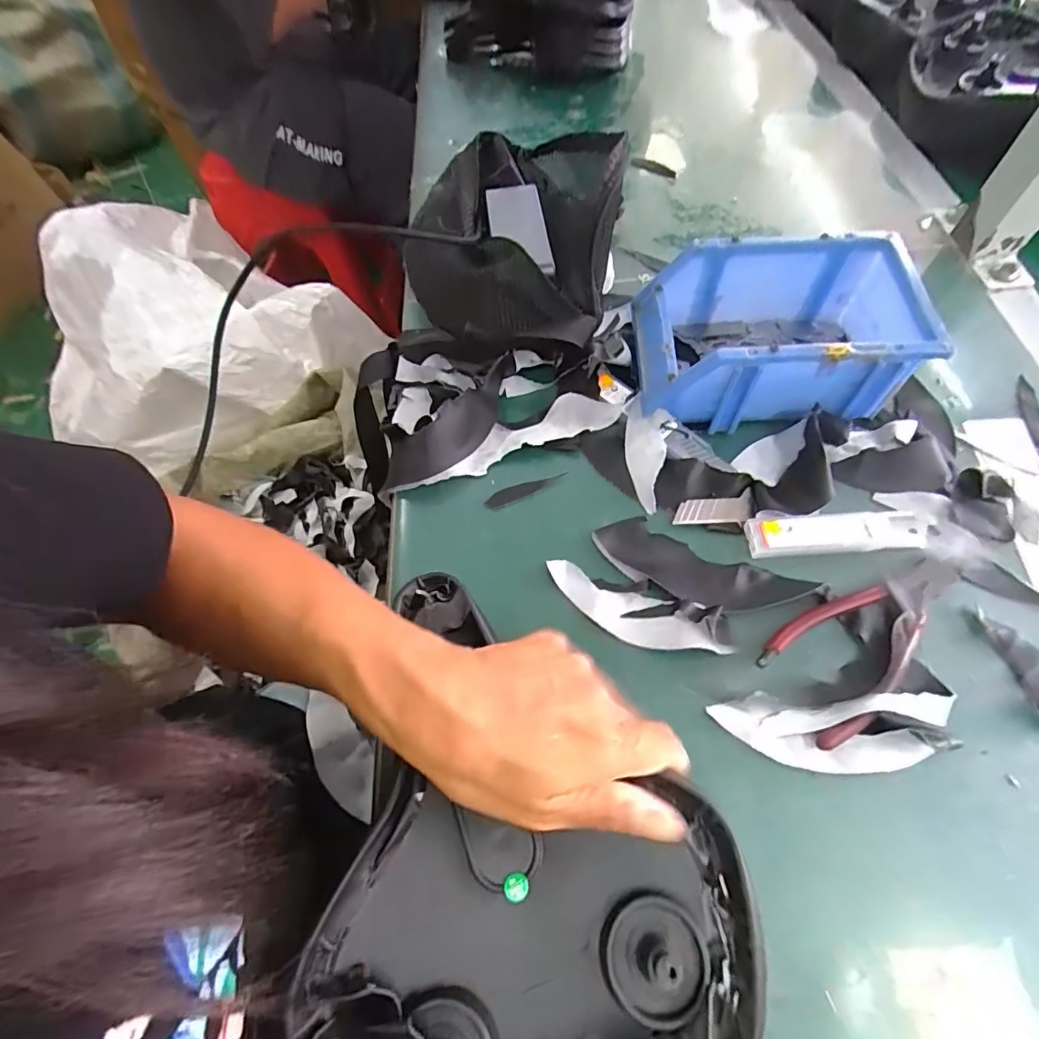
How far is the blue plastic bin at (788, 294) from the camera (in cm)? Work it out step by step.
Edges: (634, 344), (938, 314)
Actual size ~ 22.0 cm
Size in the image = sqrt((938 - 634)**2 + (344 - 314)**2) = 305 px
Focal length ~ 510 px
Depth = focal length * actual size / size in the image = 510 * 22.0 / 305 = 36.8 cm
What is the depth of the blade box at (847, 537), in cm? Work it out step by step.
Edges: (746, 538), (928, 528)
Actual size ~ 11.8 cm
Size in the image = sqrt((928 - 746)**2 + (538 - 528)**2) = 182 px
Depth = focal length * actual size / size in the image = 510 * 11.8 / 182 = 33.1 cm
